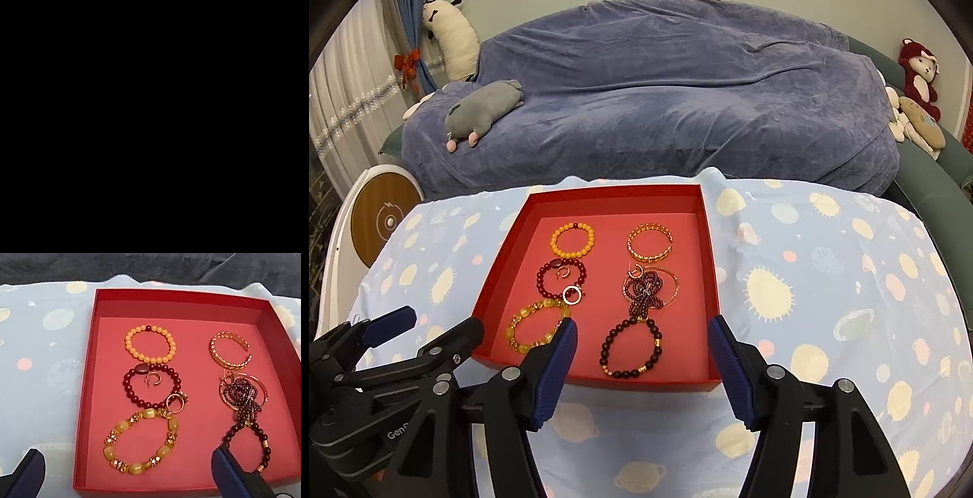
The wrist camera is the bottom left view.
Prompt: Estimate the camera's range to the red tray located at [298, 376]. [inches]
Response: 10.3 inches.

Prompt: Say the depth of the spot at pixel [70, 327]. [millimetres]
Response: 323 millimetres.

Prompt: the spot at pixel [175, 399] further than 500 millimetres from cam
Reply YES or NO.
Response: NO.

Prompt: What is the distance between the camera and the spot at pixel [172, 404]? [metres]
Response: 0.270 metres.

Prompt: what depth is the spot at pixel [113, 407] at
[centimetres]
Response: 26.0 centimetres.

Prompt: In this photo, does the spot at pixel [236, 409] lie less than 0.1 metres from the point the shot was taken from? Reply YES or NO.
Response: NO.

